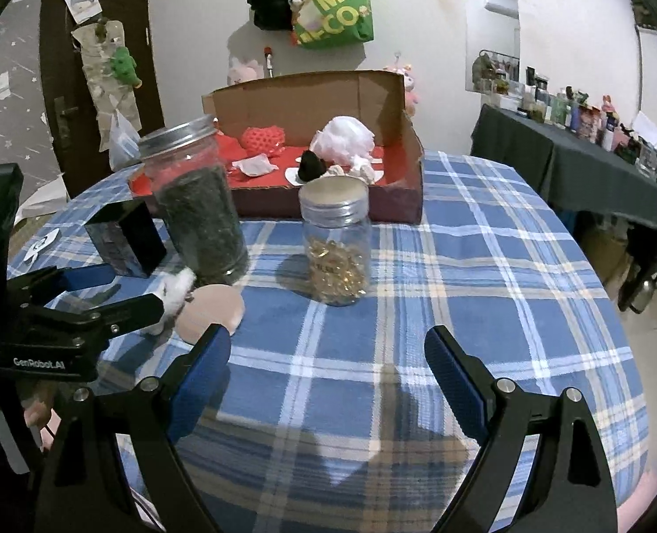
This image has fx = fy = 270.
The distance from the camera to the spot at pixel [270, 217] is 0.275 meters.
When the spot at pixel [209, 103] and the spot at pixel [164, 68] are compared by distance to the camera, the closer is the spot at pixel [209, 103].
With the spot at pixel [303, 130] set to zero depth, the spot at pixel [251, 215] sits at -0.172 meters.
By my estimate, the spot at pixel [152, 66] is 1.048 meters from the camera.
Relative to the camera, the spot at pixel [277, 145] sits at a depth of 0.410 meters.
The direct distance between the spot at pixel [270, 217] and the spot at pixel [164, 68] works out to 1.687 meters.
